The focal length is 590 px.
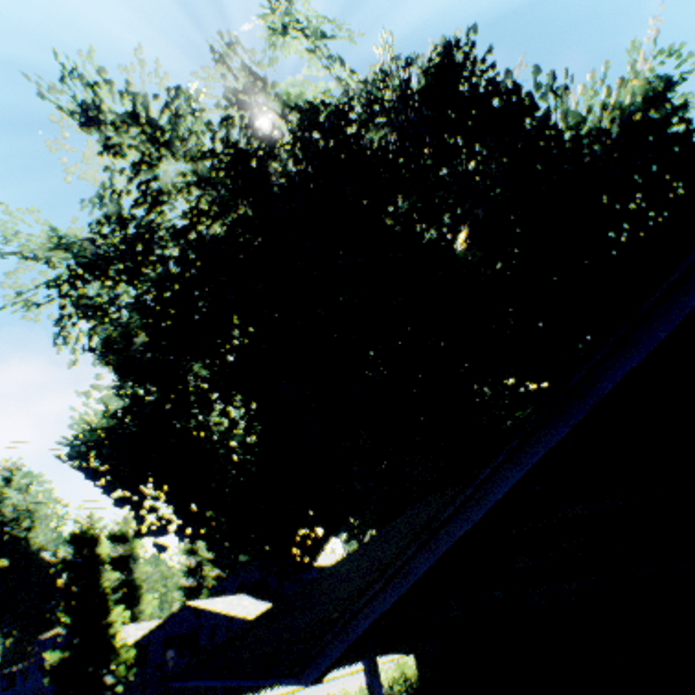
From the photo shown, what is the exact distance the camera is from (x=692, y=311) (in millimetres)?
2673

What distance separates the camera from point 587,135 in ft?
59.1

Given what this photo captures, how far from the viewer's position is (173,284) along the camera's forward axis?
17045 millimetres

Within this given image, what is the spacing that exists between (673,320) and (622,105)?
18.5m

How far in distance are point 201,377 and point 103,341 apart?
4068 mm

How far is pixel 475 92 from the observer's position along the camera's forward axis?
64.4 ft

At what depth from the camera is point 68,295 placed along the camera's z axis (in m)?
16.9

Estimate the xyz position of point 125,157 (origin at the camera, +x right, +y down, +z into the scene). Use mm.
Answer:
(-7068, -6156, 19651)

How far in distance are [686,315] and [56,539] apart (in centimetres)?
8923

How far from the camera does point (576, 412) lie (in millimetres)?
3150

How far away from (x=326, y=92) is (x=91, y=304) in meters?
10.4

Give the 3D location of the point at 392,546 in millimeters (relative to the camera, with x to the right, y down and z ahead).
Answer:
(750, 3155, 9217)

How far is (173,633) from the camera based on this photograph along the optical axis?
48.5 m

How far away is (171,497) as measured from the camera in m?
16.2

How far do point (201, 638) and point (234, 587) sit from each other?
1160cm

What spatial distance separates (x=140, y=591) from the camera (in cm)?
7863

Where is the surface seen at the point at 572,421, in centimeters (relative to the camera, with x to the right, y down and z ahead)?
(125, 41, 317)
